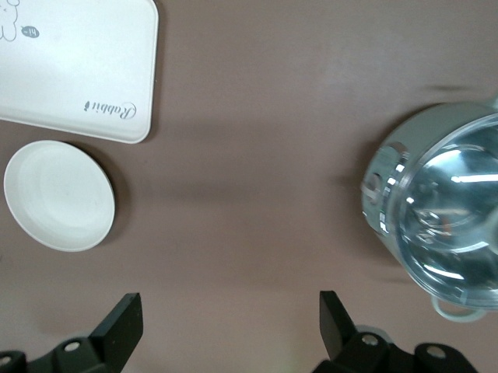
Could the gripper sweep through the whole left half of the photo and hit the steel pot at [443, 226]? -> no
One statement says the plate at [58, 195] is right of the image centre; another says it is left. Which should be rejected, the first or the second? -> the first
